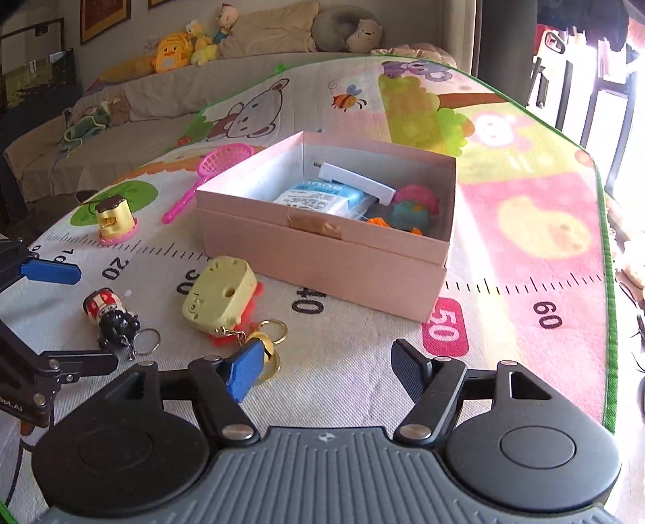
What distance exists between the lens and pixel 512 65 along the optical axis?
0.757 m

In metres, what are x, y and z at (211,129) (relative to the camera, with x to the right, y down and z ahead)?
(-0.343, -0.419, 0.764)

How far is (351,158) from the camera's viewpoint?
35.0 cm

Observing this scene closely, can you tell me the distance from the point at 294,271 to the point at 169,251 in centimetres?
14.0

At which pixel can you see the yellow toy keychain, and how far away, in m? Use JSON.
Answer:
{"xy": [220, 298], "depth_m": 0.185}

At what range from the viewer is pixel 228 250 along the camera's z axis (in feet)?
0.798

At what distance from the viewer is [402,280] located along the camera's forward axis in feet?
0.637

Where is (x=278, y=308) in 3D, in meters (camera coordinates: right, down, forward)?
(-0.037, 0.027, 0.221)

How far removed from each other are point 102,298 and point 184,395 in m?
0.161

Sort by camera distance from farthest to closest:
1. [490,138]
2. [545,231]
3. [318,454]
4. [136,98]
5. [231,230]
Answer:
[136,98] → [490,138] → [545,231] → [231,230] → [318,454]

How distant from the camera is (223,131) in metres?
0.732

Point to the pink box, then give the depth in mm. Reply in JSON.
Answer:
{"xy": [323, 250], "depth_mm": 204}

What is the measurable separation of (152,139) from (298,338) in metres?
1.129

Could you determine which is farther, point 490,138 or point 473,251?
point 490,138

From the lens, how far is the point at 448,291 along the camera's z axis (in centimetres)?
24.0

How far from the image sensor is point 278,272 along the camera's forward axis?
23.5 centimetres

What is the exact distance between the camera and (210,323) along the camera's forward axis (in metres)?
0.175

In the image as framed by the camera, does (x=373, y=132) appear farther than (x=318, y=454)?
Yes

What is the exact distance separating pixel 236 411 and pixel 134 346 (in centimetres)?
16.7
